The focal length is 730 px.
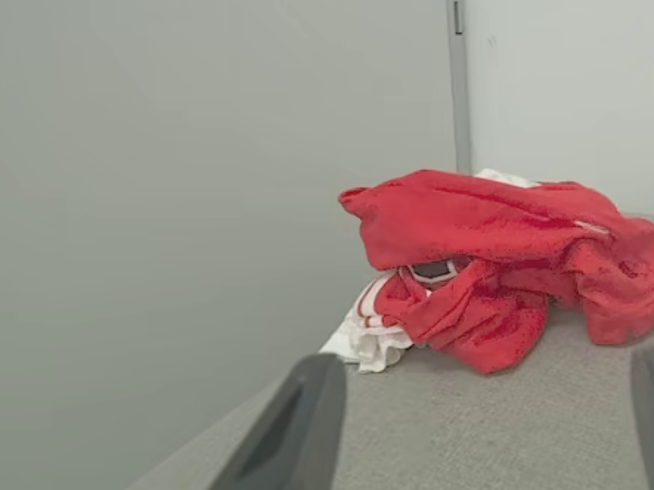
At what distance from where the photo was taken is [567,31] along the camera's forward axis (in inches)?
30.84

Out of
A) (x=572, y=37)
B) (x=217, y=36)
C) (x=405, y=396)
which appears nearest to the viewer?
(x=405, y=396)

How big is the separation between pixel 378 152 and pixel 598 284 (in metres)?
0.509

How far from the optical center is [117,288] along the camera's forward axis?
675 millimetres

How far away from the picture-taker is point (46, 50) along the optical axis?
1.983 feet

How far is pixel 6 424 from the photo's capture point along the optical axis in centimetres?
63.2

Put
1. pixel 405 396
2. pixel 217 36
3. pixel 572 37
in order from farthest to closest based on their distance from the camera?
pixel 572 37
pixel 217 36
pixel 405 396

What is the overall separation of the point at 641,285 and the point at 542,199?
71mm

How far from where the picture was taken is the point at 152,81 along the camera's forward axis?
660 millimetres

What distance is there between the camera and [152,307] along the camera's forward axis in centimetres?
70.0

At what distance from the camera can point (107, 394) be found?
685 millimetres

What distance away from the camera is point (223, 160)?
715 mm

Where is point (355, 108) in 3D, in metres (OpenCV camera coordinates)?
(0.034, -0.145, 0.806)

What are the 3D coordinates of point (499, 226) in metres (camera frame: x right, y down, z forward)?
(0.090, -0.011, 0.377)

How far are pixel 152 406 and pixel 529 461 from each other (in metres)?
0.493

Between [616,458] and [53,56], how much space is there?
19.86 inches

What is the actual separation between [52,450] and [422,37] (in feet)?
1.837

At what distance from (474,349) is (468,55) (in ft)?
2.043

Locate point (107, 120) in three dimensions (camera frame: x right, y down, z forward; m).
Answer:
(-0.165, -0.096, 0.641)

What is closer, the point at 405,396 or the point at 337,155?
the point at 405,396

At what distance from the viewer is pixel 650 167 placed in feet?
2.500

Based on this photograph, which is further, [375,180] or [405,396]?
[375,180]
